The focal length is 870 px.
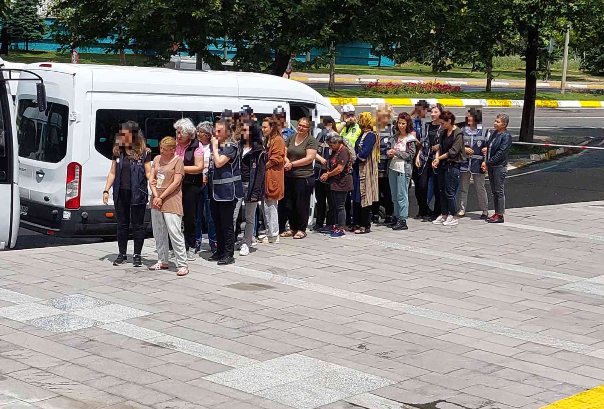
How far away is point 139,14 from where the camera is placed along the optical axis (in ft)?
52.5

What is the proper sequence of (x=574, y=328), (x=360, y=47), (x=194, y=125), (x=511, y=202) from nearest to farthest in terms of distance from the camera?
(x=574, y=328) → (x=194, y=125) → (x=511, y=202) → (x=360, y=47)

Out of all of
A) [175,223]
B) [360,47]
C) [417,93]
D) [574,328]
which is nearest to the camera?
[574,328]

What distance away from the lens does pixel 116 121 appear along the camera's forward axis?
11.1 meters

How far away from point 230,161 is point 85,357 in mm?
3811

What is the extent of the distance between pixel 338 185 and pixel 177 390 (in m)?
6.11

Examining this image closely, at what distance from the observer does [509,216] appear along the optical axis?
1413 centimetres

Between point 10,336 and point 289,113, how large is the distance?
6.58 meters

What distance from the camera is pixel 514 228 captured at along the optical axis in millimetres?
13125

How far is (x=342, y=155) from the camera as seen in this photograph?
38.4ft

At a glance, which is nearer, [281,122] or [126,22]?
[281,122]

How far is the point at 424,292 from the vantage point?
9.22 meters

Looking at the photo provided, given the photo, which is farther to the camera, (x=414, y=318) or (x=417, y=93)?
(x=417, y=93)

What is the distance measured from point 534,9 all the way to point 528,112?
3.86m

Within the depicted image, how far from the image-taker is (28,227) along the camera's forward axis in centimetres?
1150

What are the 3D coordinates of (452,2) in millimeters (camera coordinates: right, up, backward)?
(3170, 4264, -18297)

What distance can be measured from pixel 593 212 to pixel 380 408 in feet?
33.3

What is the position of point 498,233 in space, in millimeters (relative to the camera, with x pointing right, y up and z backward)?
(2864, -428, -12633)

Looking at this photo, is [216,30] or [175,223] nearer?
[175,223]

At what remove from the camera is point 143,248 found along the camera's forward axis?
11.1 metres

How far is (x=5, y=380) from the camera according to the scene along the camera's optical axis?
623cm

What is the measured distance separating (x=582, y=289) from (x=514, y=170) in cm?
1141

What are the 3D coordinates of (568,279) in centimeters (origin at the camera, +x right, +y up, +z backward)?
(308, -86, -1002)
